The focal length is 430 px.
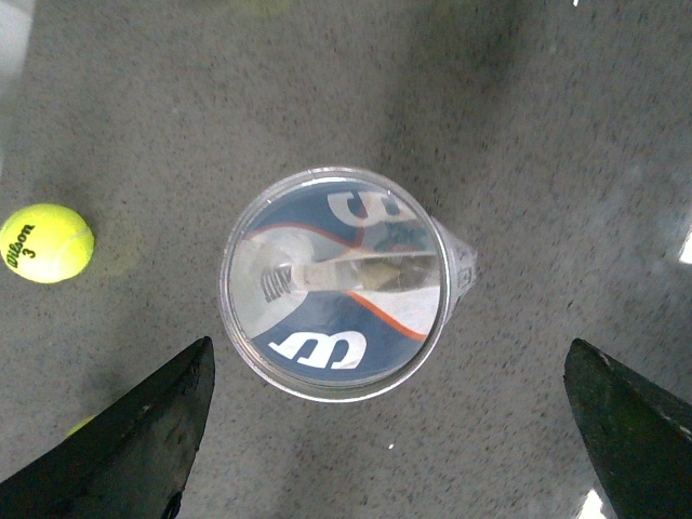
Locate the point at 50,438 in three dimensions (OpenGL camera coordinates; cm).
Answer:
(-29.4, -17.2, -42.6)

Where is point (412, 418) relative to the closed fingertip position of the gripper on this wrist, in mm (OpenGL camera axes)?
(44, -100, -238)

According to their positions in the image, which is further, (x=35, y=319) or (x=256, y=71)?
(x=35, y=319)

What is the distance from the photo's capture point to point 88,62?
1.339ft

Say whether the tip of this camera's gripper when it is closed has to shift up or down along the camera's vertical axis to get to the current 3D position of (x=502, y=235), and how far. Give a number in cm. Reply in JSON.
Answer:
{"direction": "up", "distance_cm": 4.4}

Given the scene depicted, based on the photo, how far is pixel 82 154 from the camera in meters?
0.41

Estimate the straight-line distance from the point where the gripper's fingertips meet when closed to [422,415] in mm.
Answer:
261

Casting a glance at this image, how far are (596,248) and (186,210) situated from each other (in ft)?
1.09

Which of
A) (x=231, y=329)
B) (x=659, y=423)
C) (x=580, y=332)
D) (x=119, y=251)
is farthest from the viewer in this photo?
(x=119, y=251)

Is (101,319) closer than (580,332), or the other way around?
(580,332)

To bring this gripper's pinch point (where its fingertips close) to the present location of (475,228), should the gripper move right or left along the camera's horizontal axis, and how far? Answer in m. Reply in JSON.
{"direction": "right", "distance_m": 0.089}

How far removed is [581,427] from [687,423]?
0.98 inches

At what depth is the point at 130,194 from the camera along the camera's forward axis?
0.40 m

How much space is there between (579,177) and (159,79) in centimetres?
36.4

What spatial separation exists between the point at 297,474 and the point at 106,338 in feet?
0.72

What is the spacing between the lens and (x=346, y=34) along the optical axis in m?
0.35

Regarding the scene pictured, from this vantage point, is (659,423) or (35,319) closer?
(659,423)

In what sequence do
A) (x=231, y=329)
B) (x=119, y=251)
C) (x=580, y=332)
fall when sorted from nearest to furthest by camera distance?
(x=231, y=329) → (x=580, y=332) → (x=119, y=251)

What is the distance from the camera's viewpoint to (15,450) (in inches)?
17.17

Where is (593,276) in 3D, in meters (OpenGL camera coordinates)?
(0.178, -0.008, -0.309)

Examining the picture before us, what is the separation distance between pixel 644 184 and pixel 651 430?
0.29 m

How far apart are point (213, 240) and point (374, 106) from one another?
17.8 centimetres

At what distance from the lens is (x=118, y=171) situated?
0.40m

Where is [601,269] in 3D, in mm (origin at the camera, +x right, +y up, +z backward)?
(184, -3, -307)

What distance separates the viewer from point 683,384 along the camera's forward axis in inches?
11.70

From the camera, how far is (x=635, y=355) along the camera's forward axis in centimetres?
30.4

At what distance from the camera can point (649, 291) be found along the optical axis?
301 millimetres
